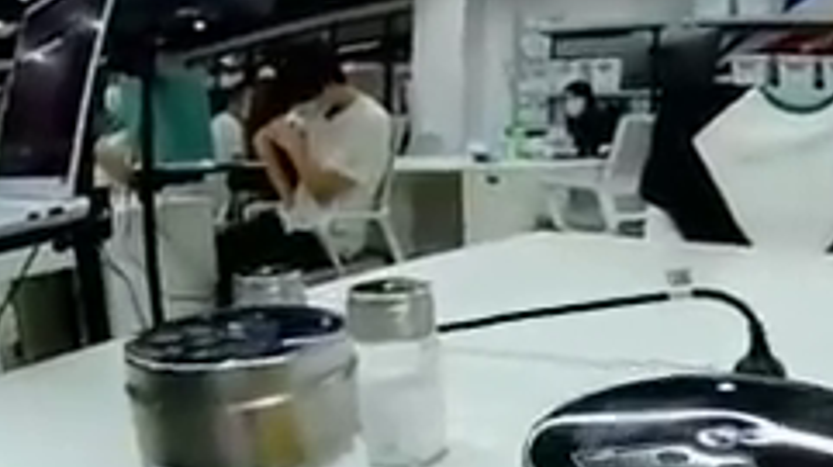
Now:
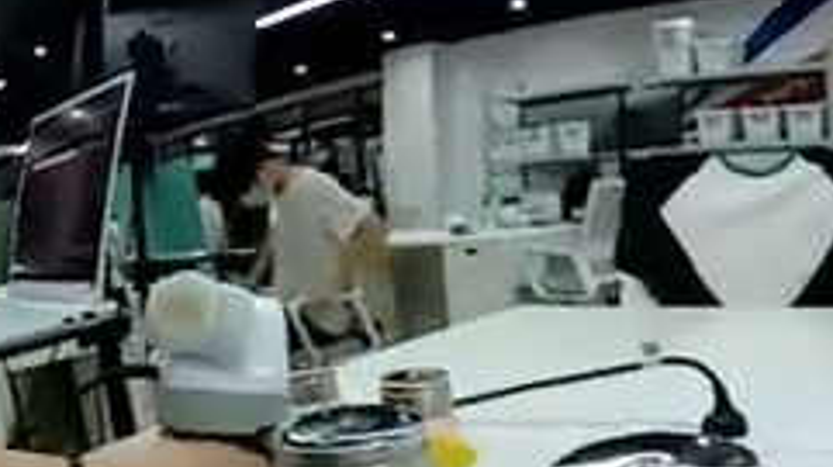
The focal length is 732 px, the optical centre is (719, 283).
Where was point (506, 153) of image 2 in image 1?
[534, 85]
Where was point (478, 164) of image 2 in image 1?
[506, 94]
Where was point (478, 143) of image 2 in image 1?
[507, 74]
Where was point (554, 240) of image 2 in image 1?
[578, 174]
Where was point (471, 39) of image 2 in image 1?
out of view
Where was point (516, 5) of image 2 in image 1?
out of view
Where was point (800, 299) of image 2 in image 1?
out of view
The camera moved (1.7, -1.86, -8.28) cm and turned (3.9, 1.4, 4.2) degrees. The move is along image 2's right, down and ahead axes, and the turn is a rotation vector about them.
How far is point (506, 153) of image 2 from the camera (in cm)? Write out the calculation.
In image 1: (534, 85)
Lens distortion: too large to triangulate
Estimated depth ~ 541.7 cm
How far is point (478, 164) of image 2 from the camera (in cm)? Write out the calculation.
In image 1: (506, 94)
Lens distortion: too large to triangulate
Estimated depth ~ 560.3 cm
